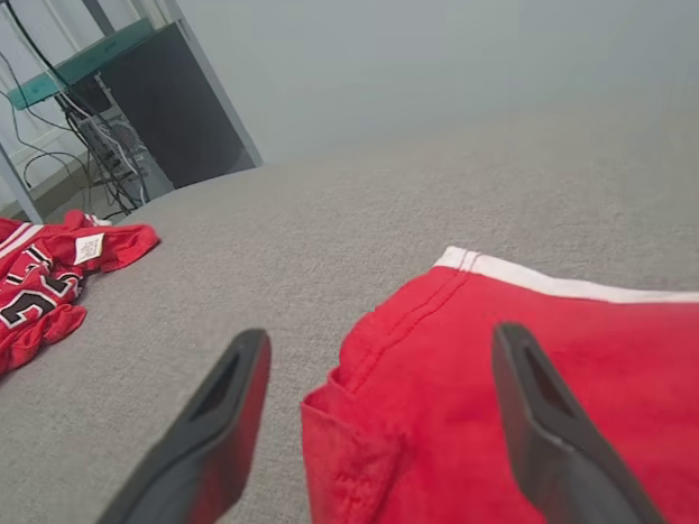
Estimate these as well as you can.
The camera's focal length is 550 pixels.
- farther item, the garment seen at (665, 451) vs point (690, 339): point (690, 339)
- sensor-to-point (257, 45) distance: 87 centimeters
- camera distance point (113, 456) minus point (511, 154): -8 centimeters
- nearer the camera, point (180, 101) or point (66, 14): point (180, 101)
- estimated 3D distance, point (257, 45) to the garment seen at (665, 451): 86 centimeters
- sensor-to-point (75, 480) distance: 30 centimeters
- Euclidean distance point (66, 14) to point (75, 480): 297 centimeters
